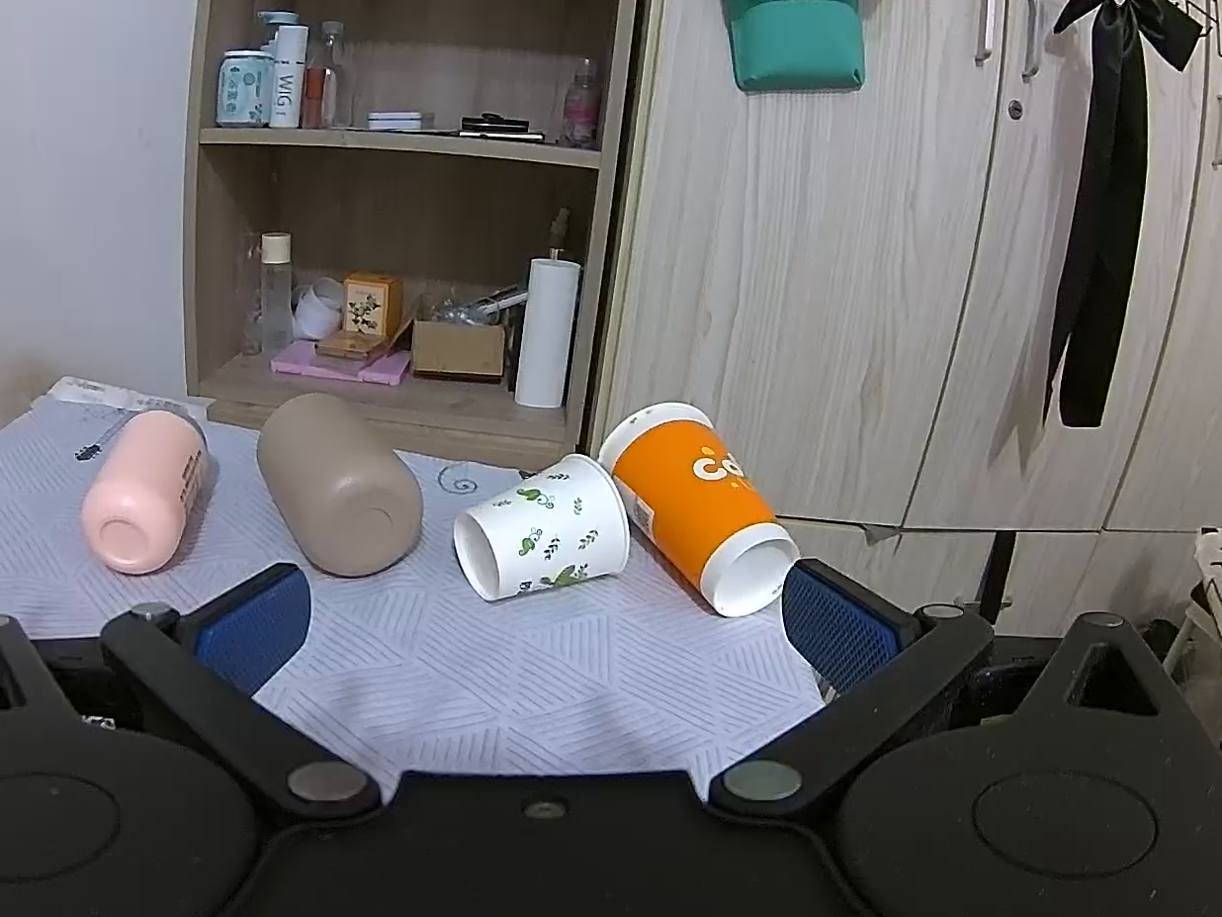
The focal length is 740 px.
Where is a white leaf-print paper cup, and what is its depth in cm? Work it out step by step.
Location: (544, 528)
Endpoints: (454, 545), (625, 508)
Size in the image = sqrt((625 - 454)^2 + (545 - 508)^2) = 175 px
True size ≈ 9.9 cm
Depth = focal length * true size / size in the image = 740 * 9.9 / 175 = 41.9 cm
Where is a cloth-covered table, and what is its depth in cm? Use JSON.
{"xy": [455, 667], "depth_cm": 34.2}
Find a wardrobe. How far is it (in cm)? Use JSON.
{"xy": [949, 212], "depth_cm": 67.0}
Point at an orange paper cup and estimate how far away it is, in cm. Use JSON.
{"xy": [697, 508], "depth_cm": 41.4}
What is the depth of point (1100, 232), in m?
0.56
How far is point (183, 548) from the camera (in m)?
0.39
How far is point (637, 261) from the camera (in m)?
0.71
